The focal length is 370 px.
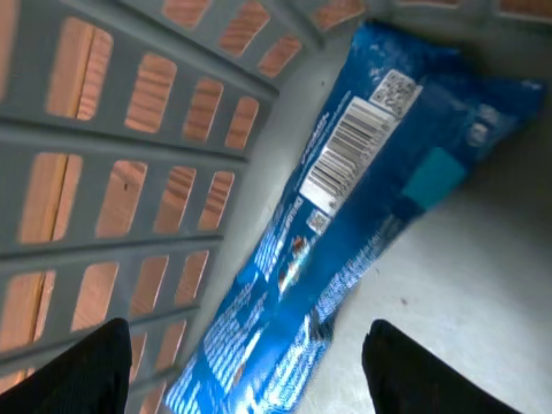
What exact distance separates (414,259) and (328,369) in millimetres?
60

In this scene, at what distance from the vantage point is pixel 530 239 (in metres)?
0.13

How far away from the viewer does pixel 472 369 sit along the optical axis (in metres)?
0.14

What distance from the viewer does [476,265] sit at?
134 mm

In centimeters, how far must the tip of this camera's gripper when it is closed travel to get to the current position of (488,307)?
9.0

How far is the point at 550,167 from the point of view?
0.12 metres

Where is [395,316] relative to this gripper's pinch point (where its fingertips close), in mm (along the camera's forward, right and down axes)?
(52, 54, 8)

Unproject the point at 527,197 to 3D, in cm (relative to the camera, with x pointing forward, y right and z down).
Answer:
(12.7, 8.1, -0.3)

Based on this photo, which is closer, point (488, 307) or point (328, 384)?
point (488, 307)

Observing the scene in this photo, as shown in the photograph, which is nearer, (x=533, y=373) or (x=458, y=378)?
(x=458, y=378)

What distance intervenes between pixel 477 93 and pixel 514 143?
0.03 meters

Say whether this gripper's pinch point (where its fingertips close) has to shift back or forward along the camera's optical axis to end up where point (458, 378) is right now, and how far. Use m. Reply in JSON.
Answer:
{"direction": "back", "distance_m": 0.028}

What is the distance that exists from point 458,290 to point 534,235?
0.098 ft

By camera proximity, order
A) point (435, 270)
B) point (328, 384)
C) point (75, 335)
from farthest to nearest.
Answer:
point (328, 384), point (435, 270), point (75, 335)

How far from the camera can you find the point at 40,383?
2.38 inches

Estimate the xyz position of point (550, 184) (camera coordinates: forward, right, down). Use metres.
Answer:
(0.124, 0.086, -0.007)

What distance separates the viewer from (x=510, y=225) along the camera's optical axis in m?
0.13

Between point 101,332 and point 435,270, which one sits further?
point 435,270

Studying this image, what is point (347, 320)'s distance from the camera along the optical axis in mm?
155

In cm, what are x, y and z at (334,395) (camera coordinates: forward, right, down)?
(15.9, 2.4, 8.0)

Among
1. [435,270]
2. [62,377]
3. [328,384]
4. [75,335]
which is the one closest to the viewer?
[62,377]

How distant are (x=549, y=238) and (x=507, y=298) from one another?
0.077ft

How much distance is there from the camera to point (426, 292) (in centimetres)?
14.2

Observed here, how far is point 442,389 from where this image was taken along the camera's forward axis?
0.209 ft

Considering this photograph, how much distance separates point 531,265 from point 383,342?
7.3cm

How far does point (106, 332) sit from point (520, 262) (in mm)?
129

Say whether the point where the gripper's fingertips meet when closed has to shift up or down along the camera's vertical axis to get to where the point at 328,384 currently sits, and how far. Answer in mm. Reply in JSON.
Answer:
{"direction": "down", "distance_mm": 42}
